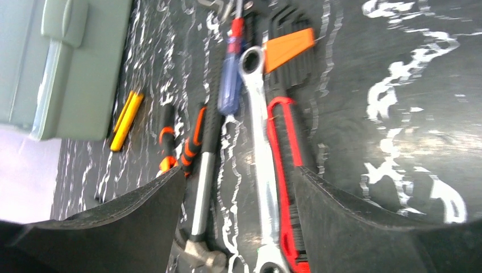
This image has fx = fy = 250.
[INFO] fingertip distance (the screwdriver at <228, 102>): 0.124 m
